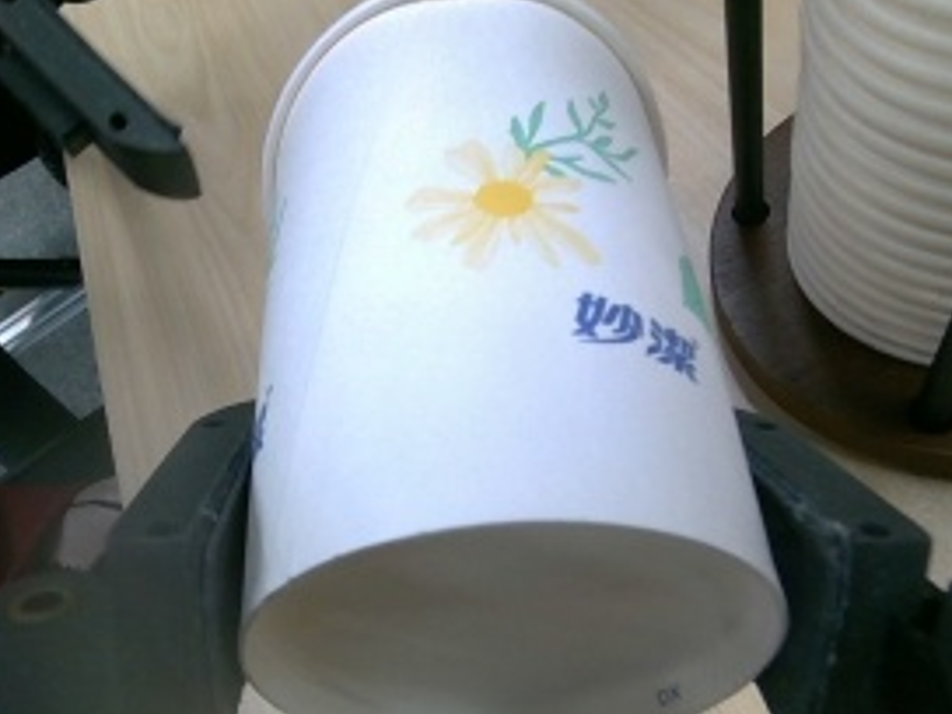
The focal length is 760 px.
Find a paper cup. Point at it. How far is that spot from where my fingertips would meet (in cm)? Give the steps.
Where the fingertips would meet: at (471, 453), depth ≈ 11.2 cm
Paper cup: at (512, 600), depth ≈ 6.3 cm
Forward = object depth - fingertip depth = 6.3 - 11.2 = -4.9 cm
Right of the fingertips ≈ 0.0 cm
Down from the fingertips ≈ 0.9 cm
Straight-line distance = √(forward² + right² + down²) = √((-4.9)² + 0.0² + 0.9²) = 5.0 cm
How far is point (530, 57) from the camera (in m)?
0.082
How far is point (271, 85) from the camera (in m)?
0.304
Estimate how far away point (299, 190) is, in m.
0.083
